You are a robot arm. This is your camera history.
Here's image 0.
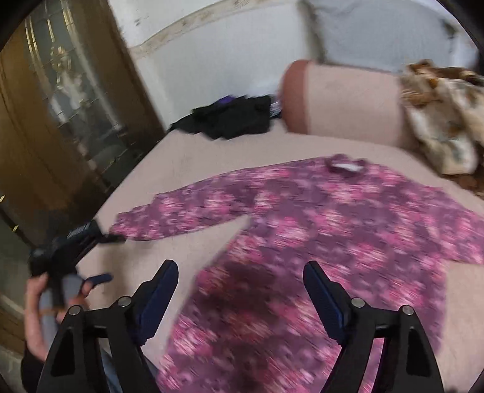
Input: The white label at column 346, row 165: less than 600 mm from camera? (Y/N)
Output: Y.
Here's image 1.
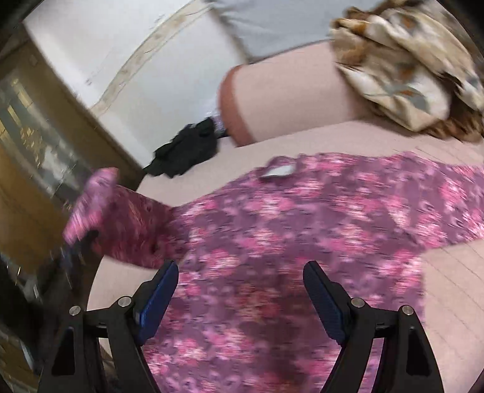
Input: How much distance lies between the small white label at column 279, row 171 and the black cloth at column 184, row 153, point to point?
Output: About 379 mm.
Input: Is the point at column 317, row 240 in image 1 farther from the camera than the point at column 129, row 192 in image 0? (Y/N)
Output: N.
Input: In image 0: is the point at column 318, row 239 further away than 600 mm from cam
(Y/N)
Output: N.
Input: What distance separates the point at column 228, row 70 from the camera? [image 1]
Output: About 690 mm.
